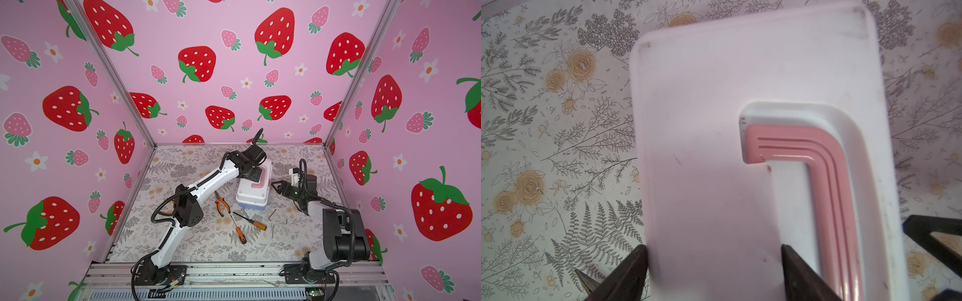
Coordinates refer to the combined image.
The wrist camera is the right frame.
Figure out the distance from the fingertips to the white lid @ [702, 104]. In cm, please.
It measures 7.9cm.
